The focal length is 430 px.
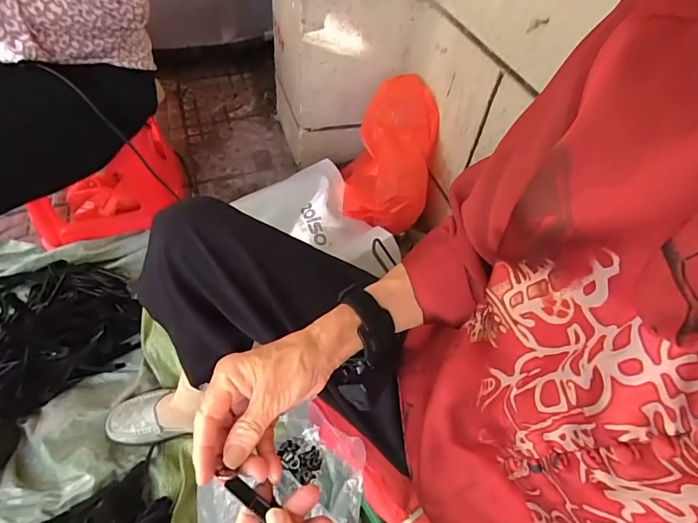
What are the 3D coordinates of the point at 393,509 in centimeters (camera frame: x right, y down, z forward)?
(4.8, 26.8, 46.2)

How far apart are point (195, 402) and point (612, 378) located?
1.944 ft

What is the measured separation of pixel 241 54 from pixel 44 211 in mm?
734

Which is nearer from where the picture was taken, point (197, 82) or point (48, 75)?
point (48, 75)

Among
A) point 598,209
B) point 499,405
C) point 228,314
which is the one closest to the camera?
point 598,209

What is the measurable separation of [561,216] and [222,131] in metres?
1.117

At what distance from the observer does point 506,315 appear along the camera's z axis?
0.278 meters

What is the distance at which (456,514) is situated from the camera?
328 millimetres

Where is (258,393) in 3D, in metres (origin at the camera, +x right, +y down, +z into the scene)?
(-0.064, 0.094, 0.305)

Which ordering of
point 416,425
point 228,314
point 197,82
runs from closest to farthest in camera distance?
point 416,425, point 228,314, point 197,82

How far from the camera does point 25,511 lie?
0.610 meters

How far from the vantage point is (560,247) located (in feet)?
0.767

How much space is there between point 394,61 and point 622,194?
0.816m

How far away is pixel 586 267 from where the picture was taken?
0.230 metres

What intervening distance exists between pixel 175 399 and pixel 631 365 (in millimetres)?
613

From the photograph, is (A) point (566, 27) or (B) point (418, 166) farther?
(B) point (418, 166)

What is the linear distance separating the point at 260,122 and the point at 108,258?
1.850ft

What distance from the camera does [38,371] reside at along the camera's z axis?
28.42 inches

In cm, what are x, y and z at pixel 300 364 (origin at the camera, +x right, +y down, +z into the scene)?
(-3.6, 7.6, 31.6)

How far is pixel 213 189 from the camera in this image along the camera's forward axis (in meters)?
1.040

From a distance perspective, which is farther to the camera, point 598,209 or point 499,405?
point 499,405

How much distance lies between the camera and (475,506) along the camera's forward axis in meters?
0.322

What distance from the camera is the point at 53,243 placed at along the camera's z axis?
0.877 m
